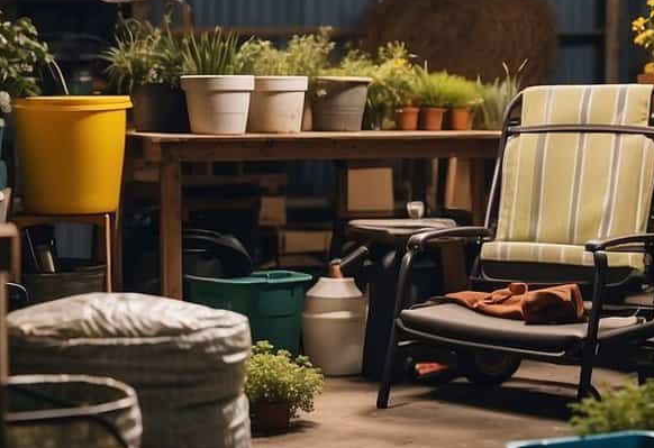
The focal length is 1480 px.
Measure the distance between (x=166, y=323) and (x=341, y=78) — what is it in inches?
98.9

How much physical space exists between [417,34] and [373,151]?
2913 millimetres

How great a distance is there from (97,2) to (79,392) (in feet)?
17.5

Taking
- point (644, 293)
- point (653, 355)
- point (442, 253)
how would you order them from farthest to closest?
point (644, 293)
point (442, 253)
point (653, 355)

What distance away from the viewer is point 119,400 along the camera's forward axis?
3.50 metres

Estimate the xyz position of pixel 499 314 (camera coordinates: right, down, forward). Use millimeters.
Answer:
(588, 311, 5023)

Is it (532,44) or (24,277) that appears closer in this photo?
(24,277)

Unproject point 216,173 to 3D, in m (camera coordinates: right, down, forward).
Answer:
(-0.64, -0.29, 8.68)

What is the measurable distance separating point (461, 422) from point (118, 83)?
88.1 inches

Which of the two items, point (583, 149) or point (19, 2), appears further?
point (19, 2)

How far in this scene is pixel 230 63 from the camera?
610 centimetres

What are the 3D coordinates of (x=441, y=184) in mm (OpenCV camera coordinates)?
(634, -219, 8204)

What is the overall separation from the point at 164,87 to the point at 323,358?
129 centimetres

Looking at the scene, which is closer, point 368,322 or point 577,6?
point 368,322

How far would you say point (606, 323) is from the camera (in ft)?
16.3

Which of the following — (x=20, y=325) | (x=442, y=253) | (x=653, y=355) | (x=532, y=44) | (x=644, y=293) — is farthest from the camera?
(x=532, y=44)

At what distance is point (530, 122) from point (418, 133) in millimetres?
686

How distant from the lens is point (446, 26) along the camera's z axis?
357 inches

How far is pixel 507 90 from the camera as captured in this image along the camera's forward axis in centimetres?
675

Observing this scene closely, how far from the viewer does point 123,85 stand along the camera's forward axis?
628cm

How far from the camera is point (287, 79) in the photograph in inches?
237

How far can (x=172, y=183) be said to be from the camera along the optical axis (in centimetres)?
596

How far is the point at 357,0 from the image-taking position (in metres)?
9.25
